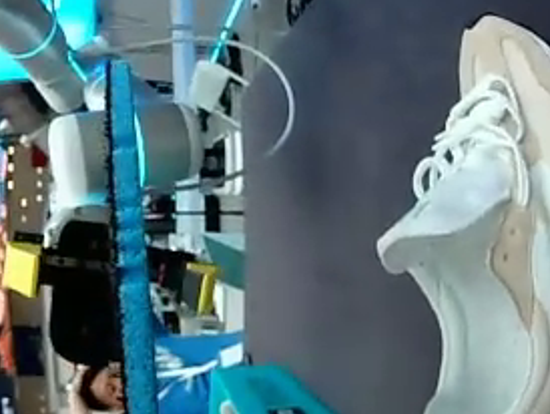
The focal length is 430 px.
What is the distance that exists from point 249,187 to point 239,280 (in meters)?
0.390

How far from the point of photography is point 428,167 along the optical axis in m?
0.266

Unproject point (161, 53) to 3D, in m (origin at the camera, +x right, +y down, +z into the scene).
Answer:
(-1.326, -1.987, 5.044)

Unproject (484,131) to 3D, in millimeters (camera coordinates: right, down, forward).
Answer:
(127, -47, 228)

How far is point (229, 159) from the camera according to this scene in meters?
3.280

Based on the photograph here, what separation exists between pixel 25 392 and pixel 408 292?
6.369m

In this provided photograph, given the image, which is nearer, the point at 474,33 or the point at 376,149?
the point at 474,33

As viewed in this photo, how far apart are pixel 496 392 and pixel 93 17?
1611mm

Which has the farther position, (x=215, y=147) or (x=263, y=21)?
(x=215, y=147)

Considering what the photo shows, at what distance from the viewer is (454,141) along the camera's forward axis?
255 millimetres

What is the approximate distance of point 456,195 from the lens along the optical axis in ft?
0.655

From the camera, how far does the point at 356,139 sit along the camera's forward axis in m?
0.559

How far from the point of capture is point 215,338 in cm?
157.0

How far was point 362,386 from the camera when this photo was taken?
20.00 inches

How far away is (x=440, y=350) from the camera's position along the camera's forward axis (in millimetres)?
378

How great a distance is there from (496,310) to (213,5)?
154.65 inches

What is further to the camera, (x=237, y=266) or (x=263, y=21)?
(x=263, y=21)
